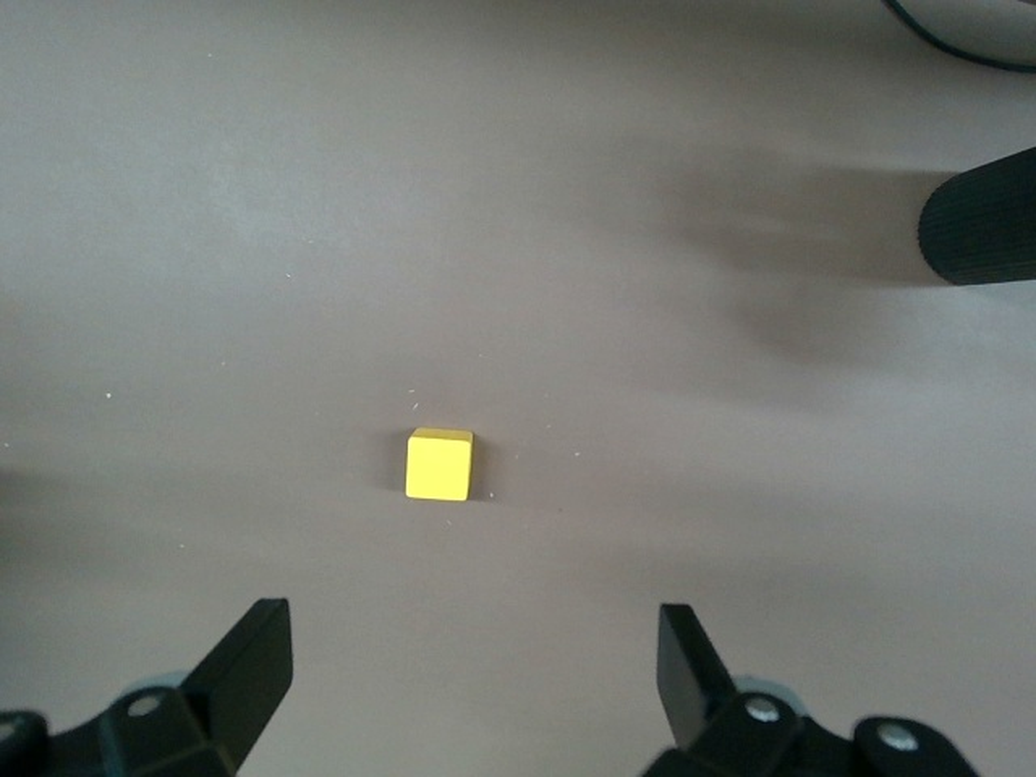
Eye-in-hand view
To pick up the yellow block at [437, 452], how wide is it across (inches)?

2 inches.

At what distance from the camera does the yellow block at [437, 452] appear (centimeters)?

49 centimeters.

